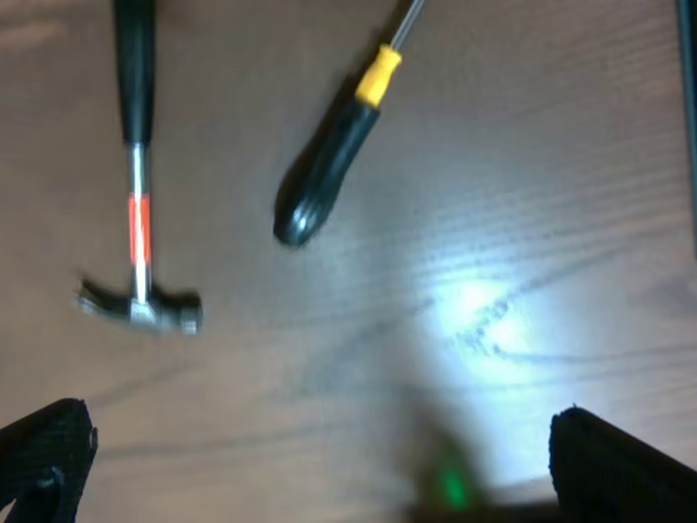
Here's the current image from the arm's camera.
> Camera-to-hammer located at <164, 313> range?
About 25.6 centimetres.
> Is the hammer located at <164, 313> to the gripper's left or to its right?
My answer: left.
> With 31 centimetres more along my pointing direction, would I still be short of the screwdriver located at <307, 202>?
no
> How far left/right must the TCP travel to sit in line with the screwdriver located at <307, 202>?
0.8 centimetres left, more or less.
